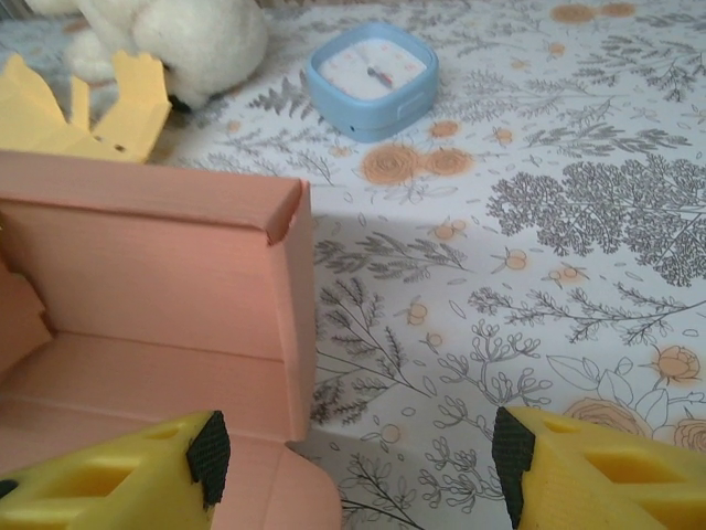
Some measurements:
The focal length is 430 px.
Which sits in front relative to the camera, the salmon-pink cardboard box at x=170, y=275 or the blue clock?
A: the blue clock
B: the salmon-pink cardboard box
B
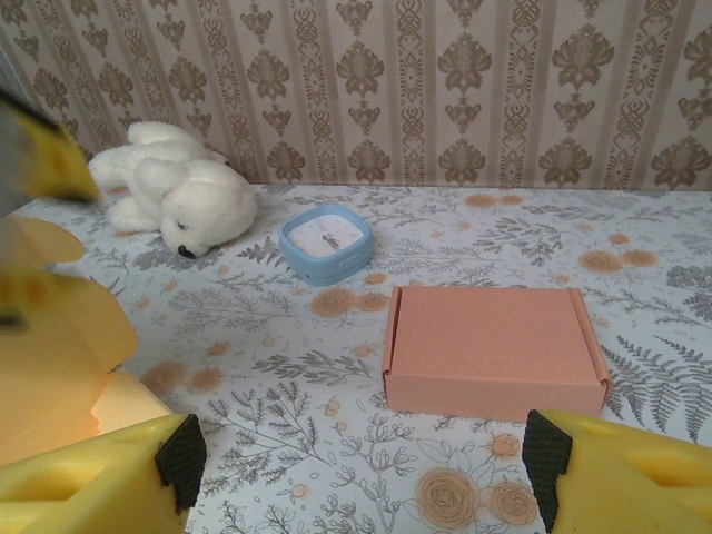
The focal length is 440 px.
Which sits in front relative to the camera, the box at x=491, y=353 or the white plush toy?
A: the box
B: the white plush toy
A
